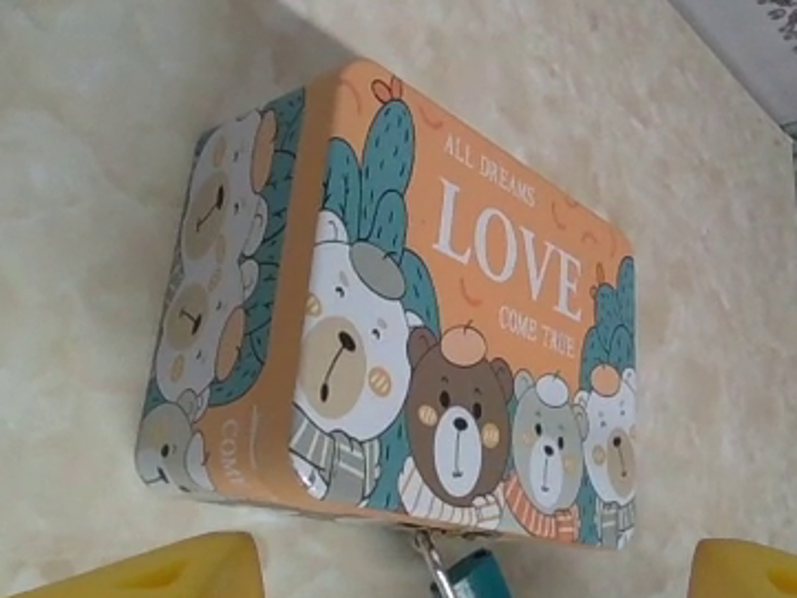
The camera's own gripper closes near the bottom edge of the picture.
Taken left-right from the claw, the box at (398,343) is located 2.2 centimetres to the left.
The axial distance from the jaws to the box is 14.3 centimetres.
